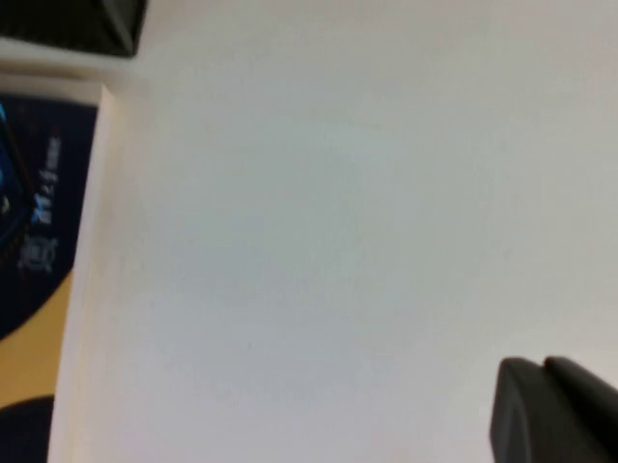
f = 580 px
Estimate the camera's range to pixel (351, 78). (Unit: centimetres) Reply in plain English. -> In camera coordinates, pixel (351, 78) has a depth of 29.7 centimetres.
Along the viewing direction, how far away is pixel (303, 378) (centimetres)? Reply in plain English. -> Along the camera's viewing axis, pixel (303, 378) is 28.2 centimetres out.
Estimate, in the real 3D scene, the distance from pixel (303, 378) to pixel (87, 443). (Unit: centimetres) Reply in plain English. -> The vector from pixel (303, 378) to pixel (87, 443) has a length of 10.2 centimetres.
